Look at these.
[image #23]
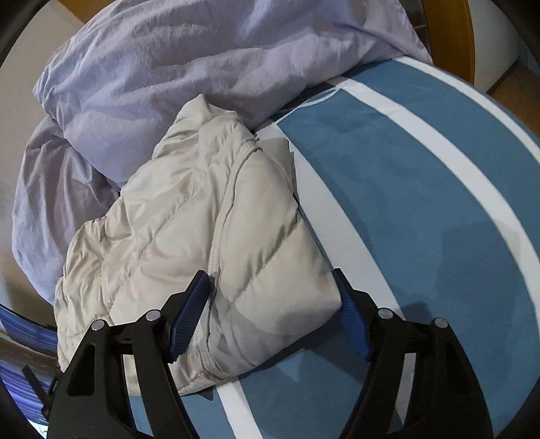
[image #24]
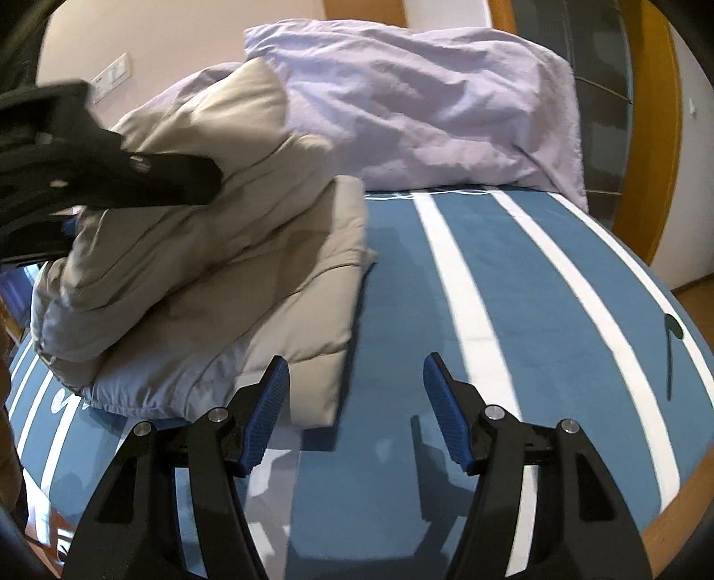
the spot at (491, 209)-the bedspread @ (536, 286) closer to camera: the bedspread @ (536, 286)
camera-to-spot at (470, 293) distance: 8.6 in
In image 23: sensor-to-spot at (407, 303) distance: 4.1 in
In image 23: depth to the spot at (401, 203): 5.3 in
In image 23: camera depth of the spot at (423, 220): 4.8 in
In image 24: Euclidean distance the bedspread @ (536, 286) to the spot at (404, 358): 5.7 in
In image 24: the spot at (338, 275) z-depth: 6.5 in
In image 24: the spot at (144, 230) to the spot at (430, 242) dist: 10.3 in
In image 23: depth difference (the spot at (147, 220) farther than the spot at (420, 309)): 2.5 in
